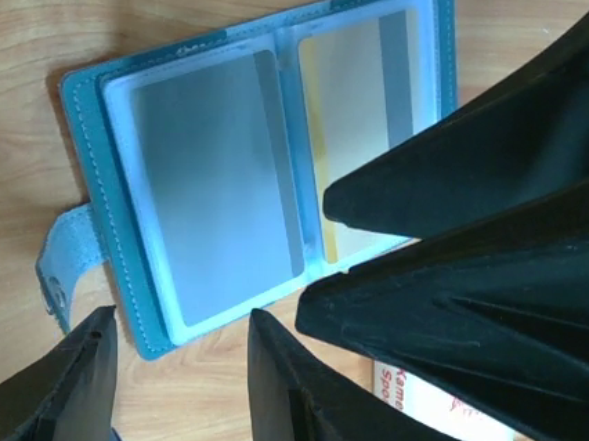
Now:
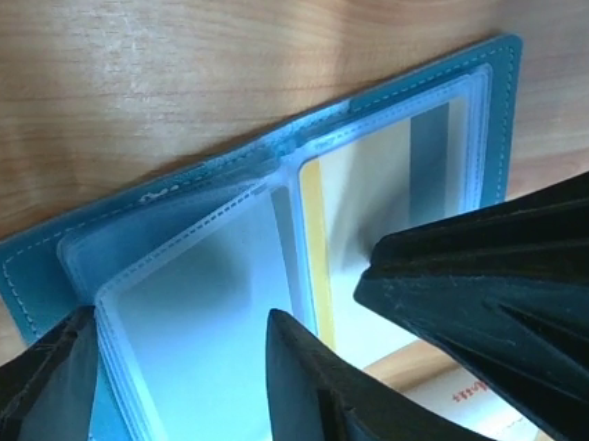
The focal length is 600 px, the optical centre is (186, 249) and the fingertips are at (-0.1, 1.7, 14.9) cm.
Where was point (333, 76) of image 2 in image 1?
out of view
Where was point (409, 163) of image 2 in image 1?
[382, 64]
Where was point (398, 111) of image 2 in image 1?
[369, 11]
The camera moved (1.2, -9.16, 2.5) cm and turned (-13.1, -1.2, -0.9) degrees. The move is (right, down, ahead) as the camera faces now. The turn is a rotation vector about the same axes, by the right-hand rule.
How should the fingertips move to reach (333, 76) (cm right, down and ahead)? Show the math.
Match in image 1: out of view, so can't triangulate
Estimated depth ~ 15.4 cm
Right of the camera = (x - centre x) * depth / focal length = (333 - 186) * 15.4 / 600 = 3.8 cm
Down from the camera = (y - centre y) * depth / focal length = (76 - 249) * 15.4 / 600 = -4.4 cm
From the fingertips = (right, down, depth) - fingertips = (3.8, -4.4, 15.4) - (-0.1, 1.7, 14.9) = (3.9, -6.1, 0.5) cm
Between the fingers? no
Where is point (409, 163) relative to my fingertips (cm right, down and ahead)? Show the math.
Match in image 1: (382, 64)
Lens distortion: small
Corrected for the turn = (382, 64) rotated by (13.1, 1.2, 0.9) degrees = (422, -99)
Parallax in y = -99 - 163 = -262 px
Pixels from centre = -99 - 249 = -348 px
Depth = (focal length * move down - pixels from centre * move ahead) / parallax = (600 * (-9.16) - (-348) * 2.5) / (-262) = (-5496 - (-870)) / (-262) = -4626 / (-262) = 17.7 cm
Right of the camera = (x - centre x) * depth / focal length = (409 - 186) * 17.7 / 600 = 6.6 cm
Down from the camera = (y - centre y) * depth / focal length = (163 - 249) * 17.7 / 600 = -2.5 cm
From the fingertips = (right, down, depth) - fingertips = (6.6, -2.5, 17.7) - (-0.1, 1.7, 14.9) = (6.7, -4.2, 2.8) cm
Between the fingers? no
